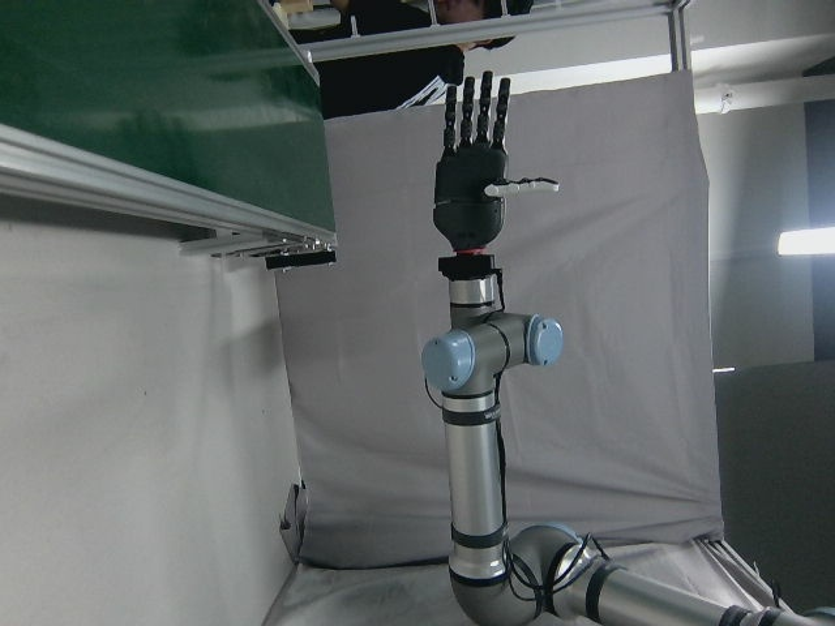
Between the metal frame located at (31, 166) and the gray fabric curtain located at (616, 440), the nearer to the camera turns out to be the metal frame.
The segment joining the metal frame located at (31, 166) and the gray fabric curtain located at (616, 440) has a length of 126.0 centimeters.
